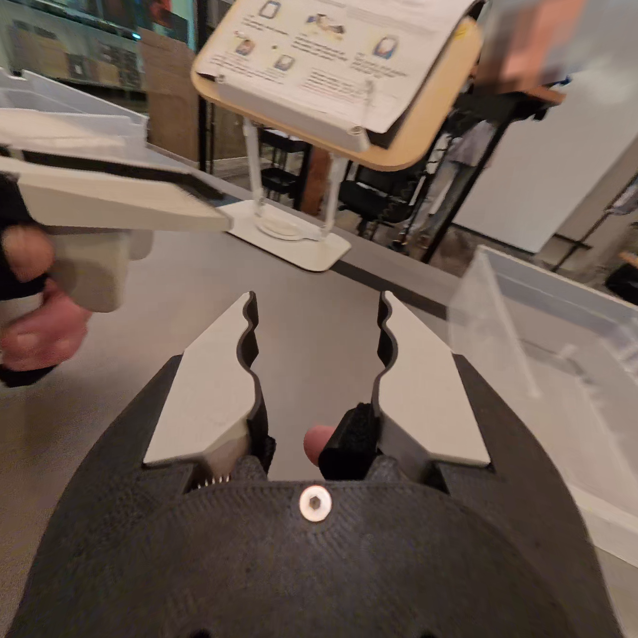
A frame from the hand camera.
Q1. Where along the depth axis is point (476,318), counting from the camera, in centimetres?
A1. Approximately 28.5cm.

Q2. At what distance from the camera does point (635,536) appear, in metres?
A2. Approximately 0.163m.

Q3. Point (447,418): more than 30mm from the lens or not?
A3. Yes.

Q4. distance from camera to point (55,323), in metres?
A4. Approximately 0.143m.

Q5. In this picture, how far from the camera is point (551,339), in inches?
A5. Approximately 15.4in.

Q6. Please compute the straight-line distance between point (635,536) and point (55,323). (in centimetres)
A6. Approximately 35.8cm.

